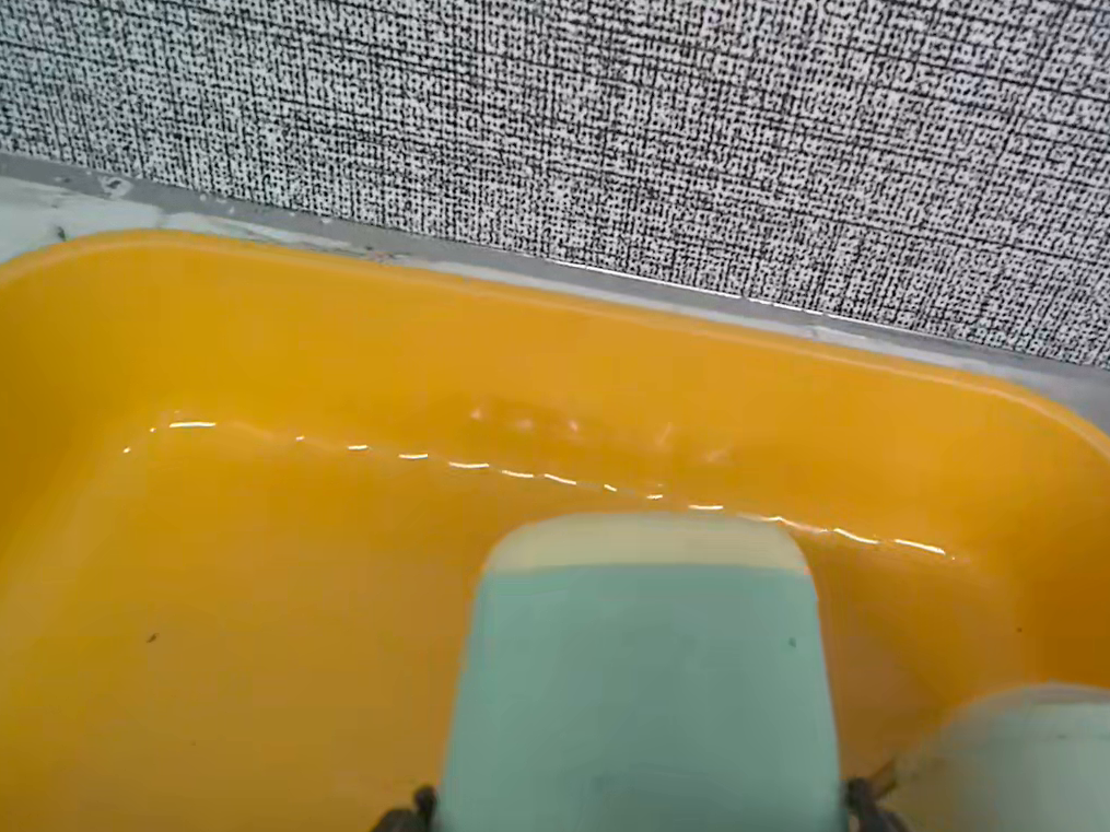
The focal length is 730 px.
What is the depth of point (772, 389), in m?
0.238
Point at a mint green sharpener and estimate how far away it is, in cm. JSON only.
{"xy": [633, 660], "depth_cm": 9.1}
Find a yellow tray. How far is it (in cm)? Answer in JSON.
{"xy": [9, 467], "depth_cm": 21.6}
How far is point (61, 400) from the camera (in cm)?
22.8
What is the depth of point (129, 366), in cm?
24.0
